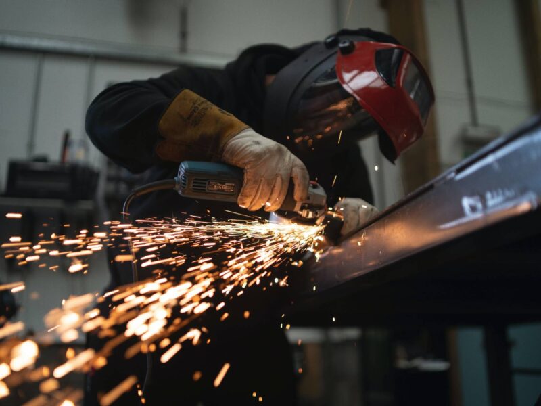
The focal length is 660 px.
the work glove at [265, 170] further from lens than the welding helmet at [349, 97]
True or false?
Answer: False
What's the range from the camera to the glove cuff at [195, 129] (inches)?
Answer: Around 43.6 in
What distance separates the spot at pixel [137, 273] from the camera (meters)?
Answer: Around 1.182 m
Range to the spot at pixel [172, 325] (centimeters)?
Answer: Around 119.1 cm
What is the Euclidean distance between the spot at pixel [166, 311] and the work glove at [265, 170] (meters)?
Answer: Around 0.329 m
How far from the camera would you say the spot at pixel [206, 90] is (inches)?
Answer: Around 49.9 in
